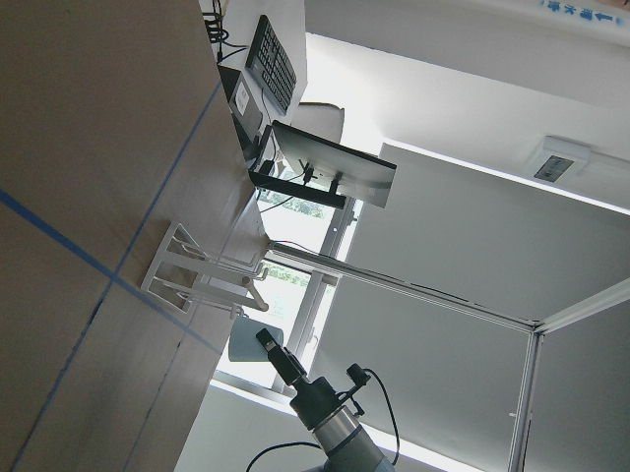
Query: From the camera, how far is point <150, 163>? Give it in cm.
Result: Roughly 68.9 cm.
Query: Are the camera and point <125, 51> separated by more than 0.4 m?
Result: yes
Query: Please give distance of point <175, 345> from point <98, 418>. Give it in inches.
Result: About 10.3 in, straight-line.
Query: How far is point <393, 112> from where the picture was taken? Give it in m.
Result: Its depth is about 2.767 m.
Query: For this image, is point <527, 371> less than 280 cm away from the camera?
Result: yes
